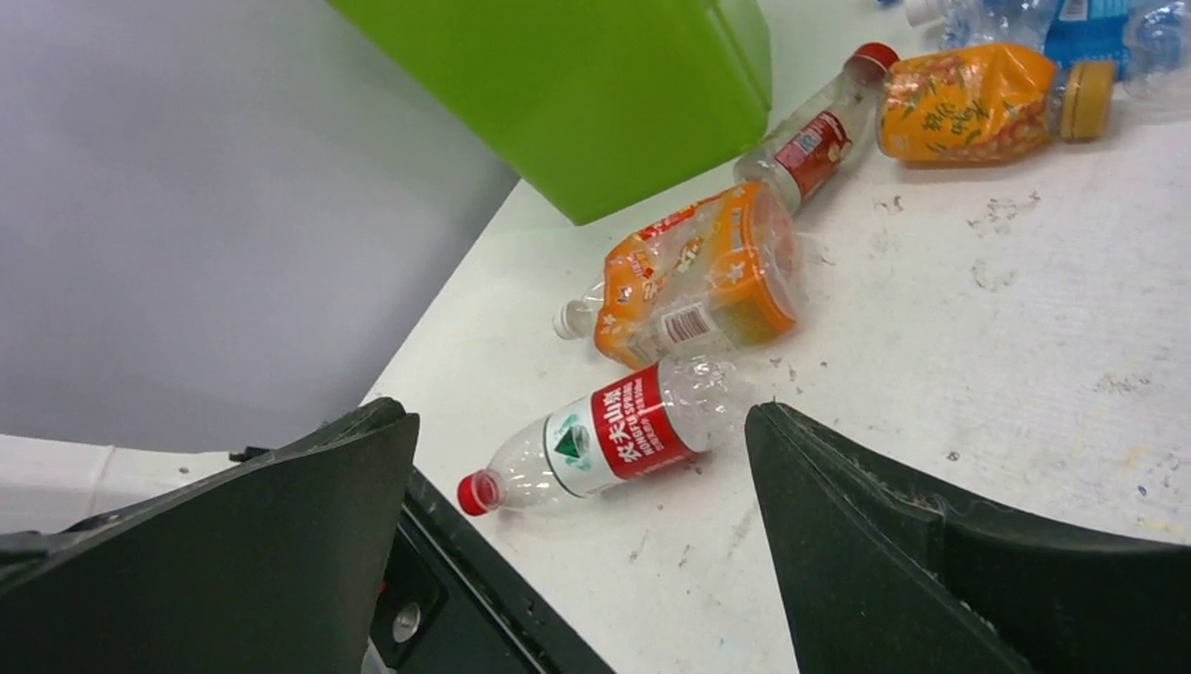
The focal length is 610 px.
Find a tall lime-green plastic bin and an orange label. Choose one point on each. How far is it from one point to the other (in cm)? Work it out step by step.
Tall lime-green plastic bin: pixel (610, 90), depth ~ 50.7 cm
Orange label: pixel (965, 94), depth ~ 36.0 cm
Gap in the image plane ~ 21.6 cm
Depth gap = 50.7 - 36.0 = 14.7 cm
Total distance = sqrt(gap in the image plane**2 + depth gap**2) = sqrt(21.6**2 + 14.7**2) = 26.1 cm
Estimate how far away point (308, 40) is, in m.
0.665
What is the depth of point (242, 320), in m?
0.687
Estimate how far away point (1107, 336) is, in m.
0.291
